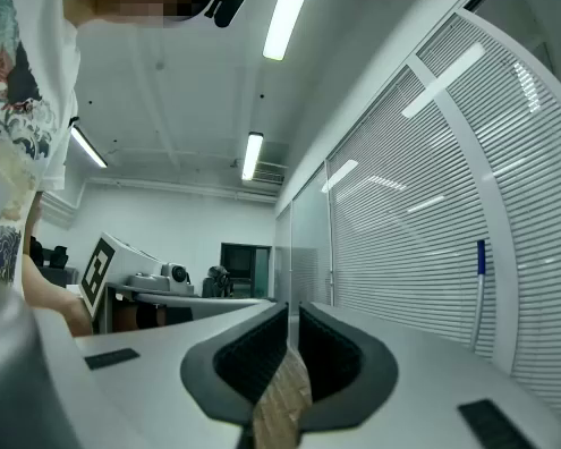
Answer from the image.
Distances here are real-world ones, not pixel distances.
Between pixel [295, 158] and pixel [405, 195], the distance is 242 cm.
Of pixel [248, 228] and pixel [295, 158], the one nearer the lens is pixel [295, 158].
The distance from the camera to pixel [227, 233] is 394 cm.
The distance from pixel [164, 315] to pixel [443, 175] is 105 cm.
